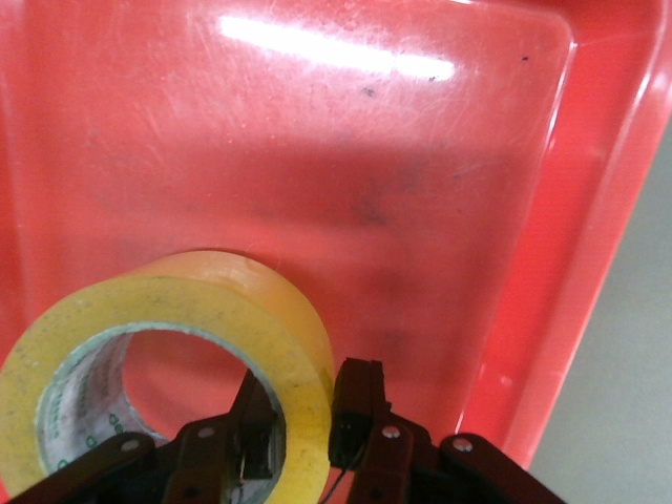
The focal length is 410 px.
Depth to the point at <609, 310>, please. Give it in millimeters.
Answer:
184 mm
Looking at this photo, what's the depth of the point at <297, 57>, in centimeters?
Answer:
15.2 cm
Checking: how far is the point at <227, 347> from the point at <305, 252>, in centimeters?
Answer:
6.4 cm
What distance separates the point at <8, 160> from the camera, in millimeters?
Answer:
167 mm
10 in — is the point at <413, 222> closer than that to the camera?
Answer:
yep
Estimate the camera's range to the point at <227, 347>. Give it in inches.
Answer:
4.9 in
